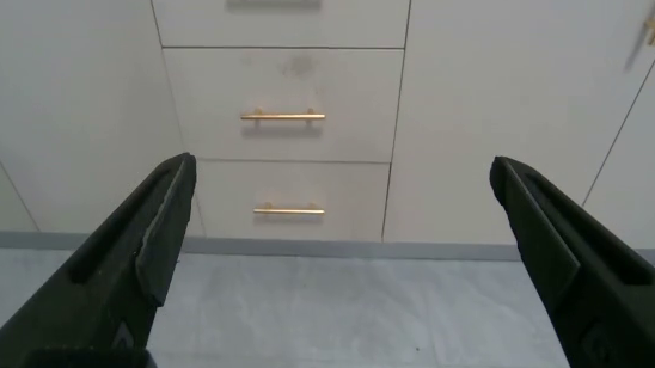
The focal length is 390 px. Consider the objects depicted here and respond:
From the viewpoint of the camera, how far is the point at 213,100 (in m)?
0.719

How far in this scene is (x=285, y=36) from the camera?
0.643m

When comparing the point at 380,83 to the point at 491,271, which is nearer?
the point at 380,83

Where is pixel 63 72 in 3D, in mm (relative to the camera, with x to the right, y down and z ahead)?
(-482, -204, 692)

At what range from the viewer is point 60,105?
0.739m

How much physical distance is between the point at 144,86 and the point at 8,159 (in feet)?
1.323

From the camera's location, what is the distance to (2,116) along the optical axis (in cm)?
75.8

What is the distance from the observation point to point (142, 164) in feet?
2.699

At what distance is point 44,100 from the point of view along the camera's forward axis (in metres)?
0.732

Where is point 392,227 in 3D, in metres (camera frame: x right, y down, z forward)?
(0.153, 0.103, 0.928)

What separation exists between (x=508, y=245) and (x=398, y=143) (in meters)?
0.411

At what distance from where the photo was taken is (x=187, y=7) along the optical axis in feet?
2.014

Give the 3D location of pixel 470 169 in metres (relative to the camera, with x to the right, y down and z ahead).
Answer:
(0.299, -0.032, 0.827)

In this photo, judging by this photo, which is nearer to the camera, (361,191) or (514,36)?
(514,36)

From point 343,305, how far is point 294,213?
9.13 inches

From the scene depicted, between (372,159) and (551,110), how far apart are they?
0.350m

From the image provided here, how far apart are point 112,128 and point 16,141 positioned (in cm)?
23.1

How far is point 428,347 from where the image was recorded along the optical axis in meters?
0.836

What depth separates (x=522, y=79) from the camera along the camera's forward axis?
27.62 inches

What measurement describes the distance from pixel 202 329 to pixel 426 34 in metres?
0.743
